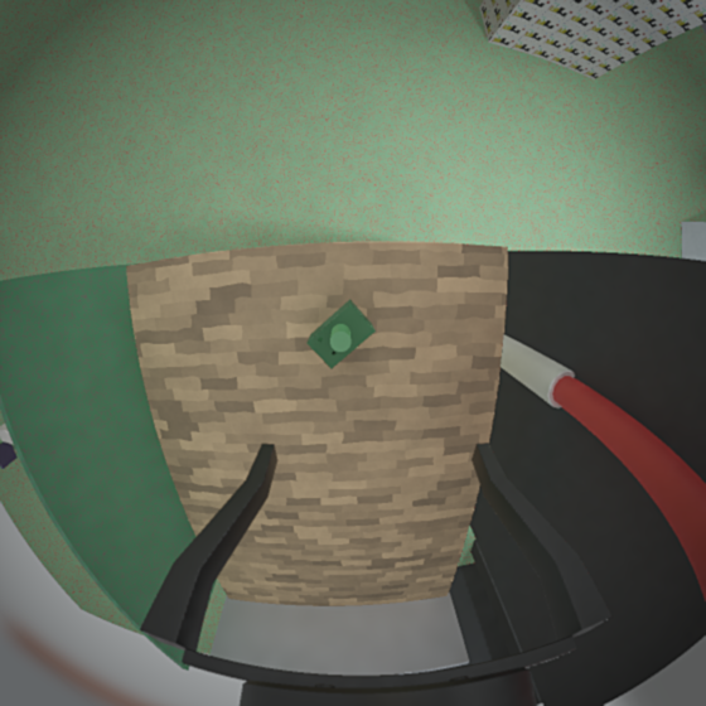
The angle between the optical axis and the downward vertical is 16 degrees.
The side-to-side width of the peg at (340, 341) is 3 cm.
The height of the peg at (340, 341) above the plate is 5 cm.
